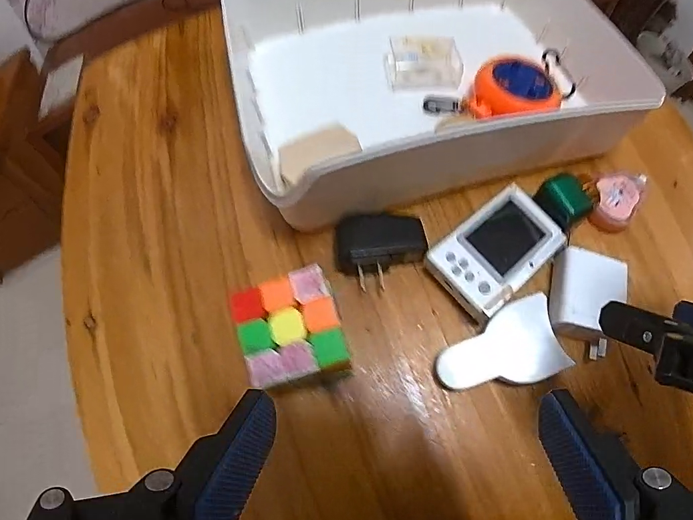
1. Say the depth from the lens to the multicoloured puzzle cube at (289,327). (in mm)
Roughly 206 millimetres.
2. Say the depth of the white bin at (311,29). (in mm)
Roughly 340 millimetres.
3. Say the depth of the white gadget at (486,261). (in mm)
Roughly 258 millimetres.
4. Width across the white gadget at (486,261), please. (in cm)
Around 5.6 centimetres across.
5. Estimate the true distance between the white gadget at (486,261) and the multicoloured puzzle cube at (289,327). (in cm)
About 12.8 centimetres apart.
